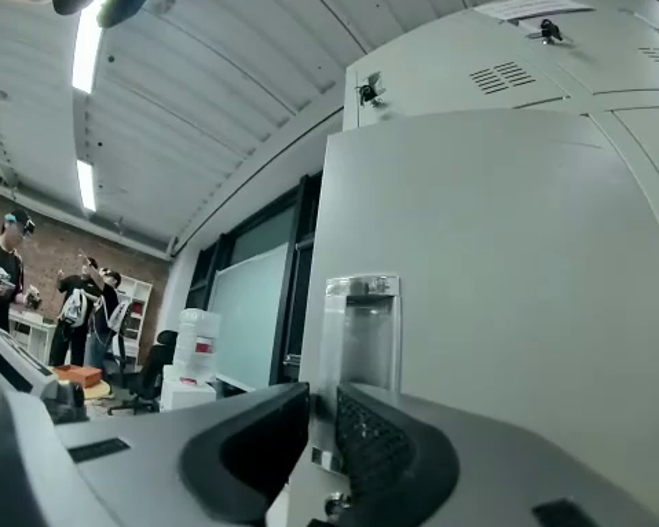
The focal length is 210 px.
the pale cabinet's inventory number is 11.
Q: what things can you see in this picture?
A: there's a pale cabinet with keys in its locks, a gripper, an office chair, a white shelf, an orange box, ceiling lights and a few people.
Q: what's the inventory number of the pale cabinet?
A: the pale cabinet's inventory number is 11.
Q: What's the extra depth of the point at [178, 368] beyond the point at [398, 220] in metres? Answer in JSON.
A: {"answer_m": 0.88}
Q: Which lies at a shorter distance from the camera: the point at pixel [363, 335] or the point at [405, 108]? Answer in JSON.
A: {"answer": "point at pixel [363, 335]"}
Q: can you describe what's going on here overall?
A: a gripper with dark fingertips is right at the handle of a pale metal cabinet door. off to the left, a few people are standing in a room with a brick wall, some wearing backpacks and gear on their heads. there's also an office chair and white furniture near a row of dark-framed windows.
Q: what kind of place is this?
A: it looks like an indoor office or lab space with a white ribbed ceiling and a brick wall at the back.
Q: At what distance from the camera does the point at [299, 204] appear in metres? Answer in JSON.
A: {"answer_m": 1.64}
